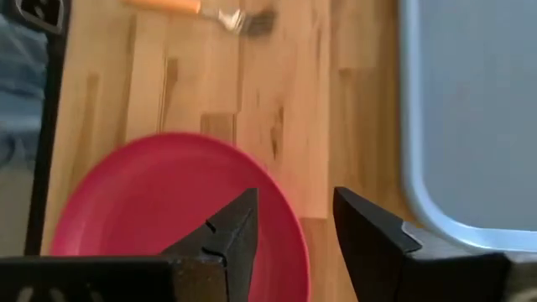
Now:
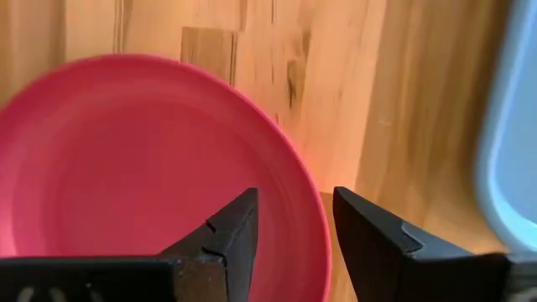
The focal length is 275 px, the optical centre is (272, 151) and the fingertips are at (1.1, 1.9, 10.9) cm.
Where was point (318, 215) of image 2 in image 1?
[298, 237]
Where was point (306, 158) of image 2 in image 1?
[288, 193]
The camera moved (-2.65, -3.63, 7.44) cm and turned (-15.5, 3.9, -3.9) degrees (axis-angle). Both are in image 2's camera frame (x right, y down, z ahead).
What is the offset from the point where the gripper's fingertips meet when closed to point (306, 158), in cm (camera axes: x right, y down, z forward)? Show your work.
Same point in image 1: (288, 193)
Lens distortion: small
With the camera's turn undone = (288, 193) rotated by (15.5, -3.9, 3.9) degrees = (269, 118)
Shift in y = 118 - 158 = -40 px
Pixels from centre = 118 - 151 = -33 px
Depth = (focal length * move down - pixels from centre * move ahead) / shift = (275 * (-3.63) - (-33) * 7.44) / (-40) = (-998.25 - (-245.52)) / (-40) = -752.73 / (-40) = 18.8 cm
Right of the camera = (x - centre x) * depth / focal length = (306 - 272) * 18.8 / 275 = 2.3 cm
Down from the camera = (y - centre y) * depth / focal length = (158 - 151) * 18.8 / 275 = 0.5 cm
From the fingertips = (right, down, depth) - fingertips = (2.3, 0.5, 18.8) - (1.1, 1.9, 10.9) = (1.2, -1.4, 7.9) cm
Between the fingers? no
